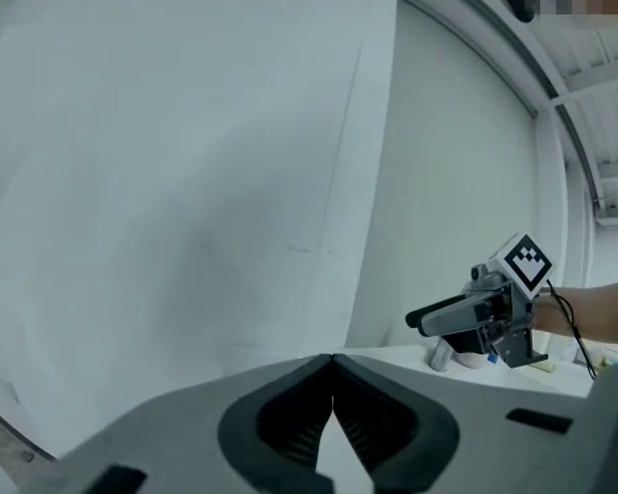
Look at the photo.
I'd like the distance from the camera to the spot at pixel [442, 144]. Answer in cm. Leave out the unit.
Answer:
63.0
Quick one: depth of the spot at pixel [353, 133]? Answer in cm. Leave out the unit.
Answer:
38.5
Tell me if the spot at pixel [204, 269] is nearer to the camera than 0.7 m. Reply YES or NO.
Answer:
YES
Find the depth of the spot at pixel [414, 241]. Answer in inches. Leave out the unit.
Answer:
23.3
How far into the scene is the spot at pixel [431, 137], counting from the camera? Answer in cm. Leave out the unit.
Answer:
61.8
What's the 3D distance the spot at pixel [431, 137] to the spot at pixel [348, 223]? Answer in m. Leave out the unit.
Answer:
0.579
